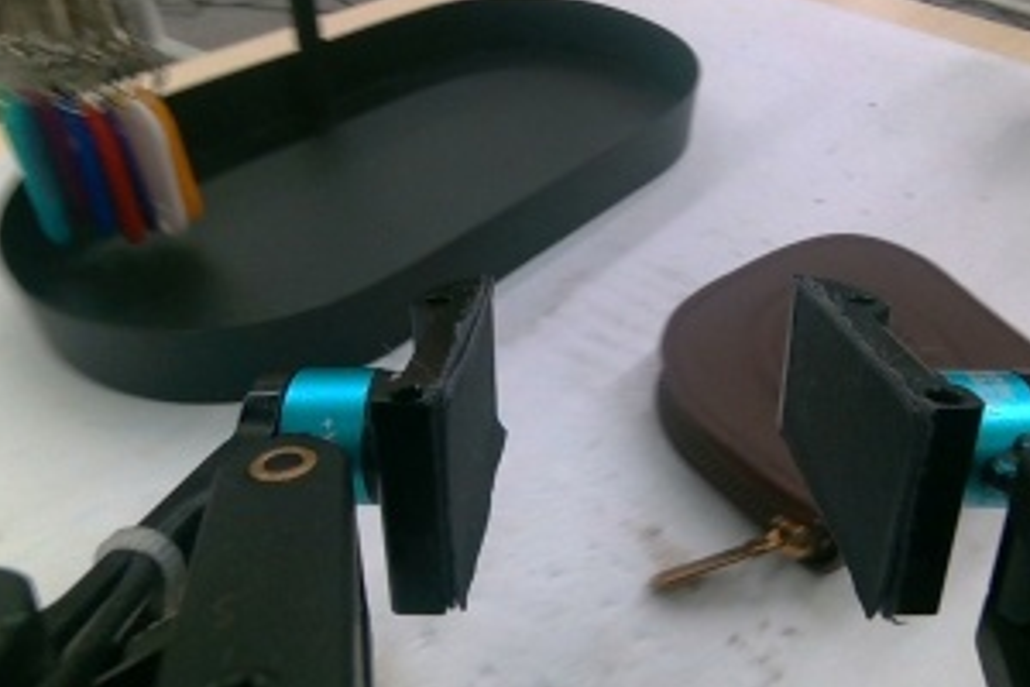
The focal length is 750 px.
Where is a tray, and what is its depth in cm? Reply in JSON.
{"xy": [417, 149], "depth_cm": 33.5}
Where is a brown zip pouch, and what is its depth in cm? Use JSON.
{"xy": [726, 338], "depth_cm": 21.3}
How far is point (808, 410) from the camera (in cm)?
10.5
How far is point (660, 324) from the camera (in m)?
0.256
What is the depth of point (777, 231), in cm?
29.9
